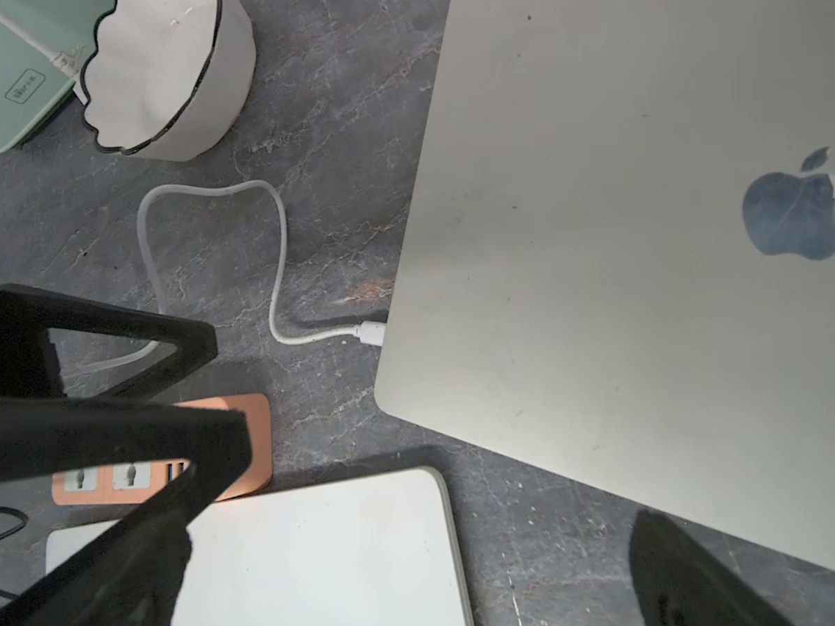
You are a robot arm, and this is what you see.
from the fingertips, is the white charger plug at (370, 334) under 9.1 centimetres away
(yes/no) -> No.
Tell me how far the end effector's fingertips are from the white scalloped bowl at (161, 64). Roughly is fine. -> The white scalloped bowl at (161, 64) is 39 centimetres away.
